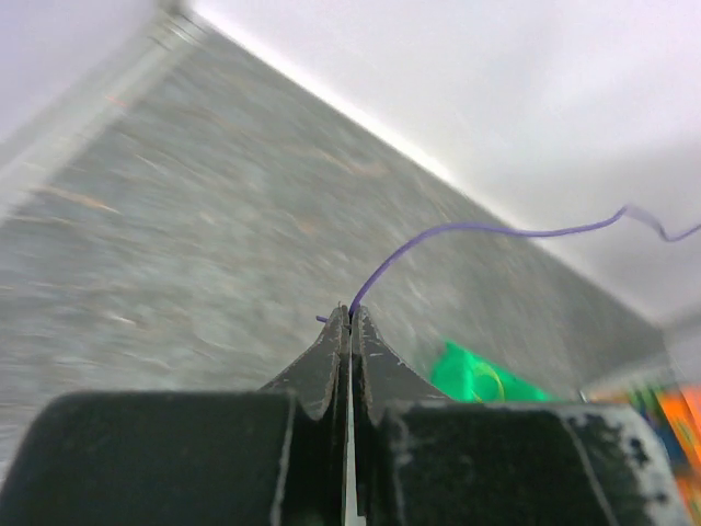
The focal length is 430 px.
Question: From the viewpoint of this shot, is pixel x=184, y=333 under 0.2 m away? Yes or no?
Answer: no

Question: Is pixel x=101, y=293 nearer than 0.7 m to the camera or not? Yes or no?
Answer: yes

Question: Any idea how far pixel x=644, y=256 is from pixel x=645, y=302, in metres? Round it.
Answer: about 0.15 m

Question: Judging from the image, how far is pixel x=265, y=23 from pixel x=184, y=333, in metres? Round it.
Answer: about 0.51 m

Question: Determine whether pixel x=644, y=256 or pixel x=221, y=335 is closer to the camera.
Answer: pixel x=221, y=335

Question: Would pixel x=265, y=23 be more than 0.44 m from the camera in this shot? Yes or no?
Answer: yes

